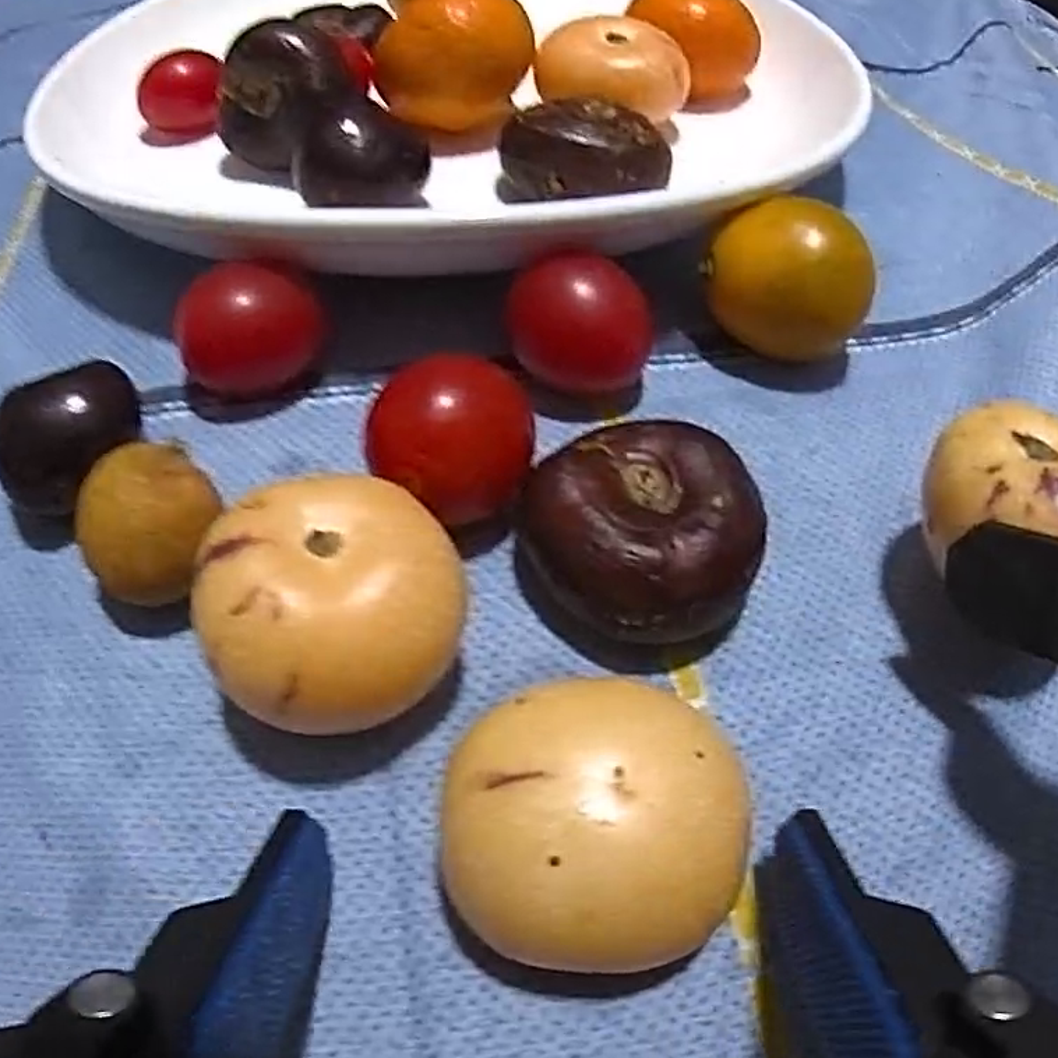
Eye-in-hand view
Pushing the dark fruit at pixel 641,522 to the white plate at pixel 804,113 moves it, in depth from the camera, farther
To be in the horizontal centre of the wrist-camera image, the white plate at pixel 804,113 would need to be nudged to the left.
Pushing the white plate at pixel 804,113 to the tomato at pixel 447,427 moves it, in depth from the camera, closer
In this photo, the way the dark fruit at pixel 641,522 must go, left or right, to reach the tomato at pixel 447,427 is left.
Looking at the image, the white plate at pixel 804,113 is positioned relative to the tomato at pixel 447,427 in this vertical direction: up.
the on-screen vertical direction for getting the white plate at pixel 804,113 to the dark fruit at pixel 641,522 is down
